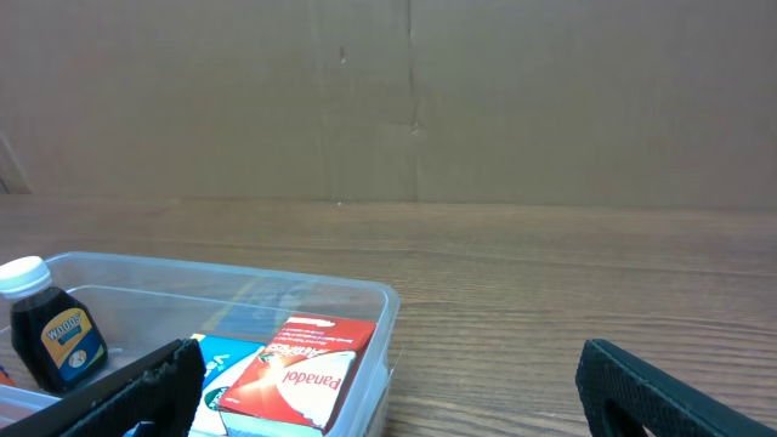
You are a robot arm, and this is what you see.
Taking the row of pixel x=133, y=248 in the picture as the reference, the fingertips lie below it.
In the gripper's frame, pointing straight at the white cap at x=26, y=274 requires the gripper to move down.
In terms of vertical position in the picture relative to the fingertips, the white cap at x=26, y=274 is further up.
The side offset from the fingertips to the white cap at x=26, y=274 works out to 27 centimeters left.
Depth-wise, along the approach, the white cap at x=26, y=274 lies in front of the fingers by 18 centimeters.
